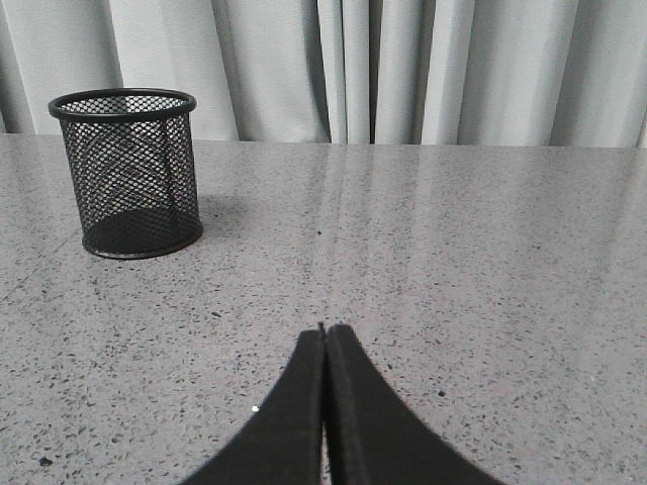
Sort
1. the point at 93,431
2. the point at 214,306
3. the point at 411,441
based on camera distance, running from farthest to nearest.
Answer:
the point at 214,306 > the point at 93,431 > the point at 411,441

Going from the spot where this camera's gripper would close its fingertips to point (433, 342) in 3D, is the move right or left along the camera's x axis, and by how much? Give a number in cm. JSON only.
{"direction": "right", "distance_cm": 5.4}

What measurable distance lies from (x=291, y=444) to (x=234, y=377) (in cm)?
16.8

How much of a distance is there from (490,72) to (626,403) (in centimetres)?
47.1

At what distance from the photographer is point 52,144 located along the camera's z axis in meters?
0.558

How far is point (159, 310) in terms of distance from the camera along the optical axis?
0.275m

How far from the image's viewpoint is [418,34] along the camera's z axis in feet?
1.893

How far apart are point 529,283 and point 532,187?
188 millimetres

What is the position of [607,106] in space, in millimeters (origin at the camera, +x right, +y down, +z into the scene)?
(328, -147, 587)

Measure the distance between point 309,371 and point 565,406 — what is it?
6.78 inches

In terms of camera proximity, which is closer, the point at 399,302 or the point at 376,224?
the point at 399,302

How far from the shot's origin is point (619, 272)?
0.324 metres

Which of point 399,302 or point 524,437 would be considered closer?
point 524,437

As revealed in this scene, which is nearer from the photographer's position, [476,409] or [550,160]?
[476,409]

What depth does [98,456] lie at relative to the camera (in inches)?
7.44

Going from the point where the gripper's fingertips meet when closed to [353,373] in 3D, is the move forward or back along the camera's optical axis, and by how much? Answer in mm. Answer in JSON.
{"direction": "back", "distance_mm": 27}

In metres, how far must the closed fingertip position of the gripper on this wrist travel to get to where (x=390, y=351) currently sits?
0.137

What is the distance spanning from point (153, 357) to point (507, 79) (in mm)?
526

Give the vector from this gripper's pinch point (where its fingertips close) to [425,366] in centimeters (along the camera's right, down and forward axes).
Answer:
(4.6, 3.3, 12.1)

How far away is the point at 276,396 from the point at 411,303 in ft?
0.694

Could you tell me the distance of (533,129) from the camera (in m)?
0.597

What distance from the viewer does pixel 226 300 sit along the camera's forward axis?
0.935ft

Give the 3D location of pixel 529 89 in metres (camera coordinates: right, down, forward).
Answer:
(0.235, -0.166, 0.582)

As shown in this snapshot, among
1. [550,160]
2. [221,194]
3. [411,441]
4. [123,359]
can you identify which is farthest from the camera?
[550,160]

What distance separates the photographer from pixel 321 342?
4.07 inches

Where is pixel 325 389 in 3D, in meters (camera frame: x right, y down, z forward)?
(0.000, 0.028, 0.087)

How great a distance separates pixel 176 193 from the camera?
1.081 feet
